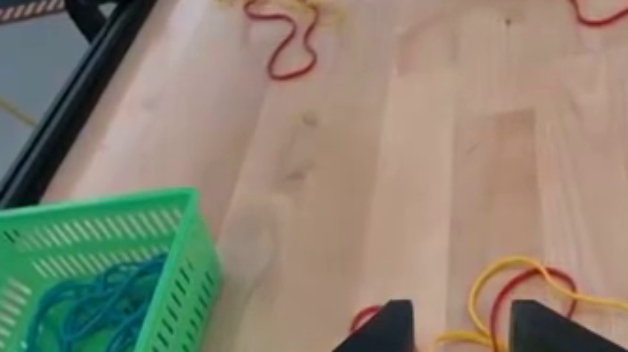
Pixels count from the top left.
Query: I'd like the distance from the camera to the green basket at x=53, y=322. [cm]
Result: 36.9cm
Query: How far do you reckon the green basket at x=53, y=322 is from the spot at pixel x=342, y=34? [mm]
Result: 281mm
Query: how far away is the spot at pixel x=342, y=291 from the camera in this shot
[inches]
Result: 12.3in
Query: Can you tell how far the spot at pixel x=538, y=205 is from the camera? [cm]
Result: 30.3cm
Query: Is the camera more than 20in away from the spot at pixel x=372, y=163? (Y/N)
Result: N
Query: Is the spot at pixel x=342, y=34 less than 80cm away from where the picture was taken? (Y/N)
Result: Y
